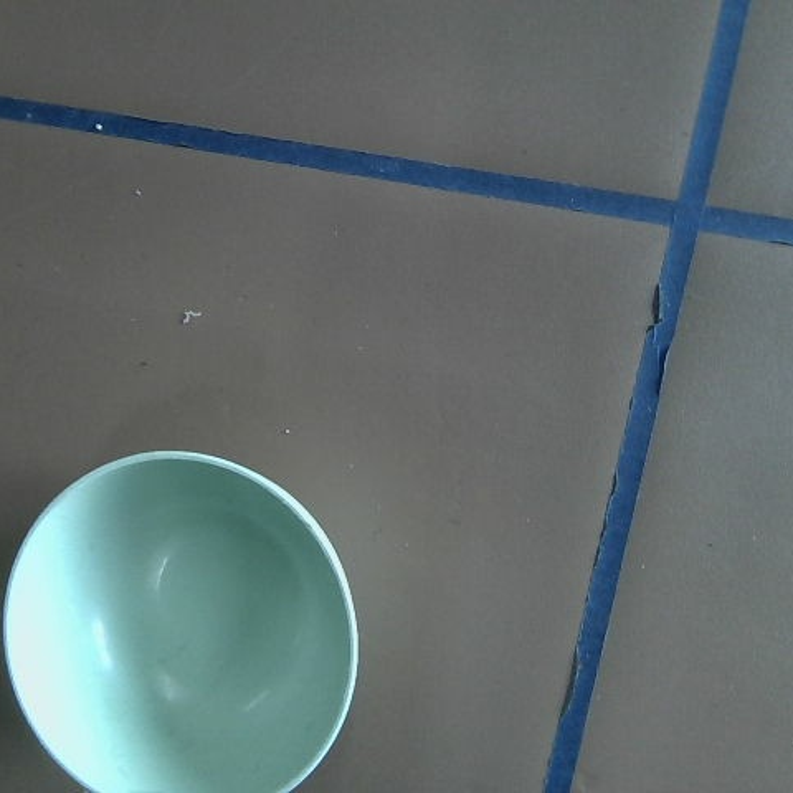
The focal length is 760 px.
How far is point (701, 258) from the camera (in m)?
0.294
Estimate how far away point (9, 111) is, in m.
0.343
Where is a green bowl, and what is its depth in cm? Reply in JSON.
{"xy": [184, 631], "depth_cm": 31.8}
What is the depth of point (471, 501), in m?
0.310
